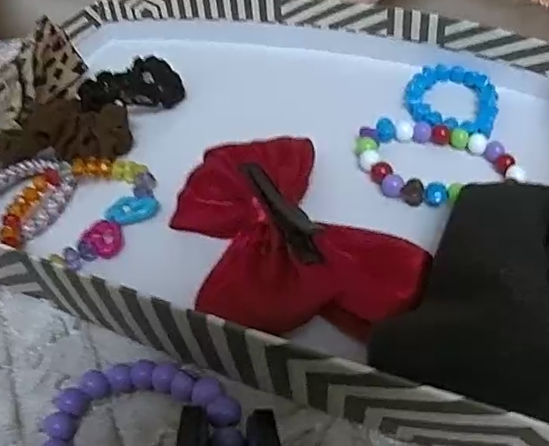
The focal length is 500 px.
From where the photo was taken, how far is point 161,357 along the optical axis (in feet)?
0.51

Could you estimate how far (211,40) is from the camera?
32.7 centimetres

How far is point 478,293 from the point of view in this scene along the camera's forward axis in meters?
0.12

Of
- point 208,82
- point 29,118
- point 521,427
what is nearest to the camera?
point 521,427

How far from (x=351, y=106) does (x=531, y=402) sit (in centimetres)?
18.8

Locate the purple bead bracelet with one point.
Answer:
(110,388)

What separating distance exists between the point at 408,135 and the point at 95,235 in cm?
14.8

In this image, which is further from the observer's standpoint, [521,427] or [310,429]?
[310,429]

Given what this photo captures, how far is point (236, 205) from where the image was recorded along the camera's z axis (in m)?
0.19

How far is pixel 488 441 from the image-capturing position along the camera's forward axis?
0.360 ft

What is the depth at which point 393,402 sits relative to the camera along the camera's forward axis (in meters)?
0.11

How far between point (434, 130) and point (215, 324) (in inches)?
6.07

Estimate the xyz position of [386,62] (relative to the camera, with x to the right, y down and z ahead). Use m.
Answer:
(0.069, -0.099, 0.286)

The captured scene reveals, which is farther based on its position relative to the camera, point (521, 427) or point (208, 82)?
point (208, 82)

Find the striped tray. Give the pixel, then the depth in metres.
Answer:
[280, 364], 0.123 metres

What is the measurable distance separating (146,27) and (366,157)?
8.58 inches

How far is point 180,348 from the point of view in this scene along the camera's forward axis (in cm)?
14.4

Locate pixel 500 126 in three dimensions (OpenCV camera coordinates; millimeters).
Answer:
(118, -53, 236)

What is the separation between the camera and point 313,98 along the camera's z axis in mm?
262
